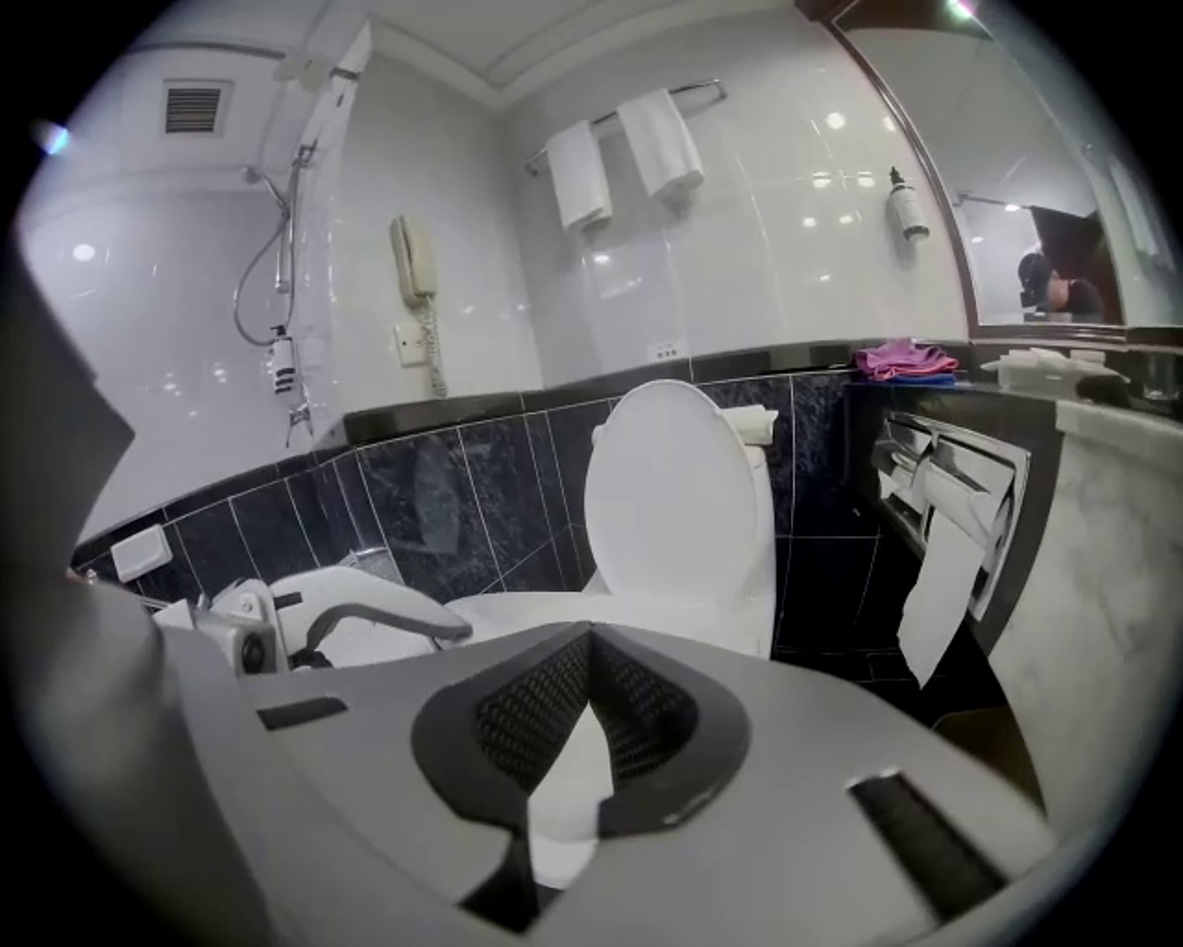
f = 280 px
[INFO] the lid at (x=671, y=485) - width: 33 cm
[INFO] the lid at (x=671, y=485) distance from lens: 52 cm
